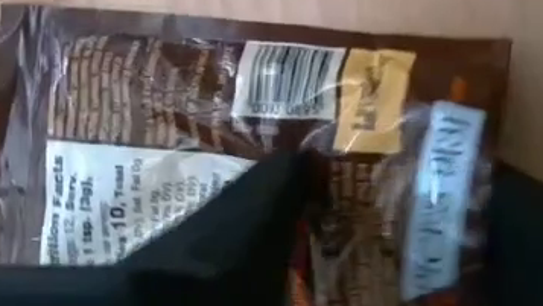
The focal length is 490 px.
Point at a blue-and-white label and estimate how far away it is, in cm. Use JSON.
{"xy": [434, 186], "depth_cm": 8.7}
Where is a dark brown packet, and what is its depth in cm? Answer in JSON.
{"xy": [139, 111], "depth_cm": 10.7}
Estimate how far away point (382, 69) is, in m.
0.093
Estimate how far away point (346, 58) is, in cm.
9.6
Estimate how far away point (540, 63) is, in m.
0.111
